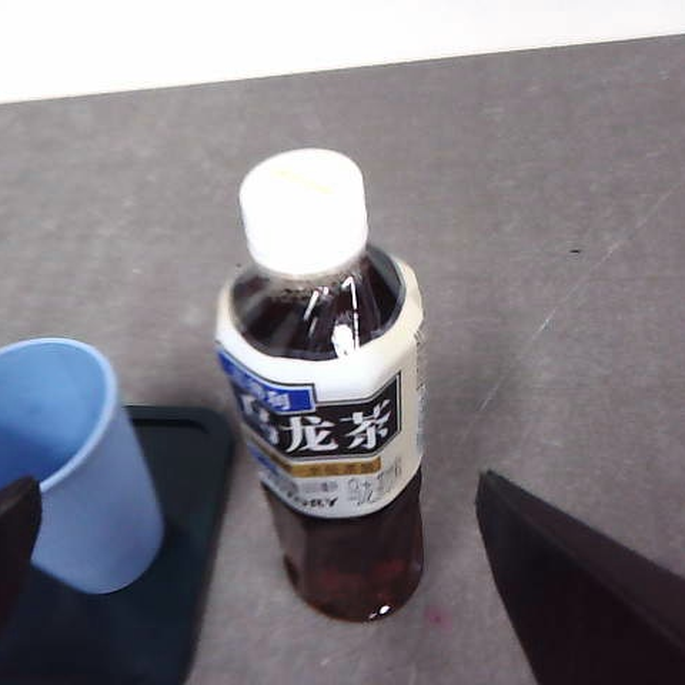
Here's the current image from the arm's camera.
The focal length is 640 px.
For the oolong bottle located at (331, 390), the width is 2 inches.
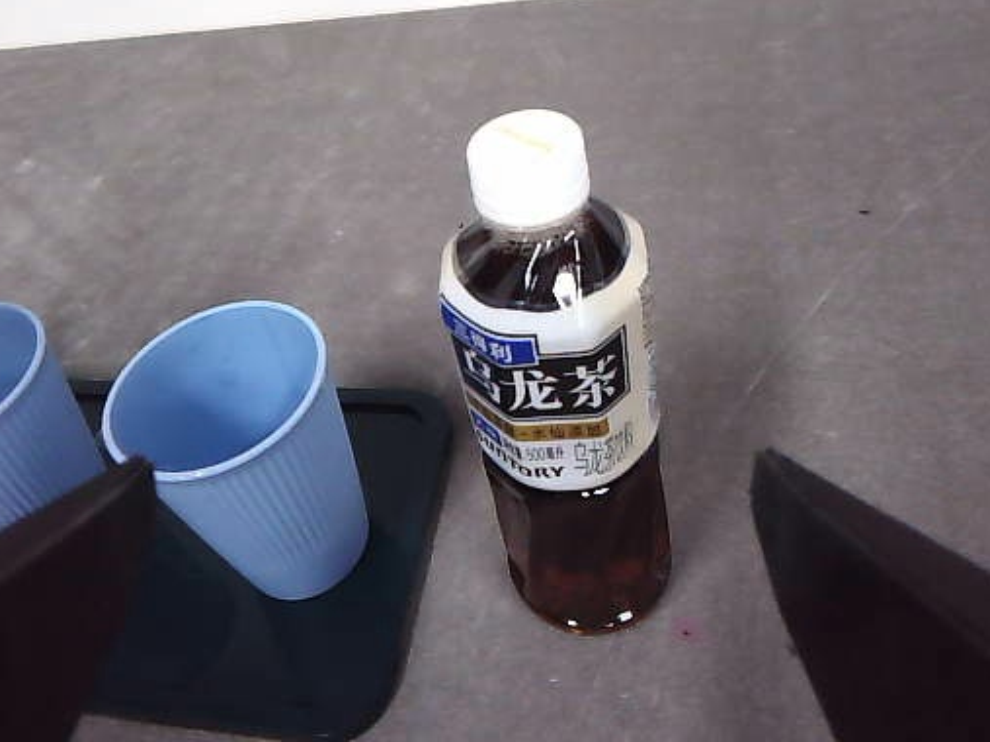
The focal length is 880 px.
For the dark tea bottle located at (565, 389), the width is 2 inches.
